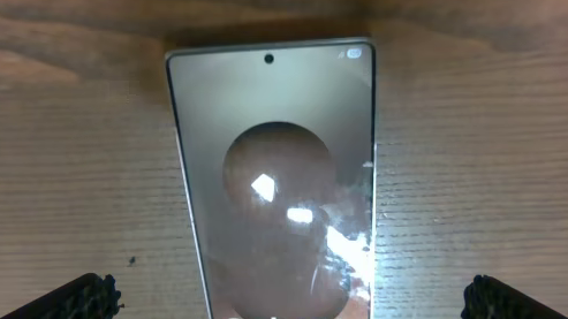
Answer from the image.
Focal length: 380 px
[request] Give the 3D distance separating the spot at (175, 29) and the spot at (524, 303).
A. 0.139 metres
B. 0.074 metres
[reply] A
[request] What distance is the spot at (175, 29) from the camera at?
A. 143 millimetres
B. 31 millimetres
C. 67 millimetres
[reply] A
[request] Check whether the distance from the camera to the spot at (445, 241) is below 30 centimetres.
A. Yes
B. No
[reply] A
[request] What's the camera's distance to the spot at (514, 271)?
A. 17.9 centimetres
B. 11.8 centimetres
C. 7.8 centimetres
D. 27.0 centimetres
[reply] A
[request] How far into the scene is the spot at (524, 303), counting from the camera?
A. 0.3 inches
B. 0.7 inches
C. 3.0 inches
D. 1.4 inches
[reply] C
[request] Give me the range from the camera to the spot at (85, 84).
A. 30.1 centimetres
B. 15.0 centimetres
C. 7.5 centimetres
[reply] B
